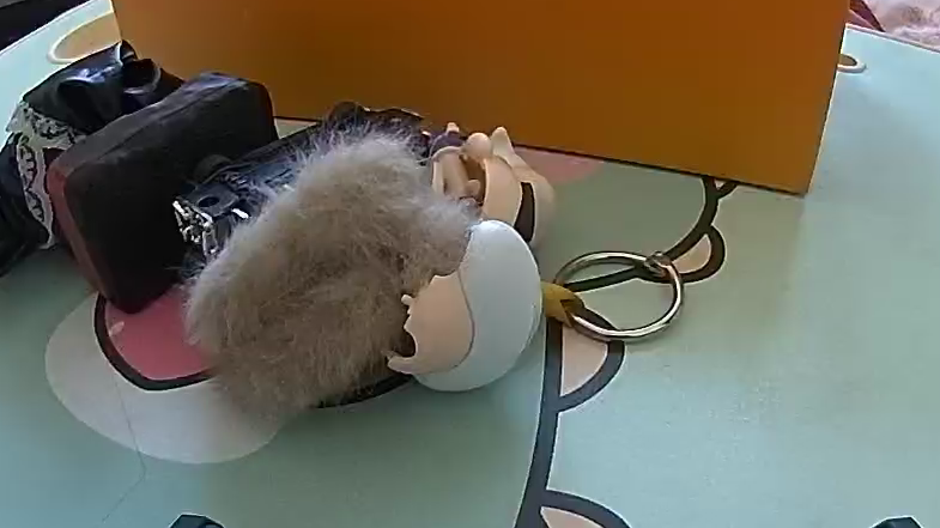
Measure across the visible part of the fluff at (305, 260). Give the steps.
Physical size ≈ 3.6 cm
Opposite edges: (255, 214), (397, 345)
Size in the image = sqrt((397 - 255)^2 + (345 - 214)^2) = 193 px
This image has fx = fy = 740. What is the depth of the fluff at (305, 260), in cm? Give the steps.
Depth = focal length * physical size / size in the image = 740 * 3.6 / 193 = 13.8 cm
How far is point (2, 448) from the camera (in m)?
0.138
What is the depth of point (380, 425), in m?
0.145
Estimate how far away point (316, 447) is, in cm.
14.1
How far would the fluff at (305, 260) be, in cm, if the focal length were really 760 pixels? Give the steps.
Depth = focal length * physical size / size in the image = 760 * 3.6 / 193 = 14.2 cm
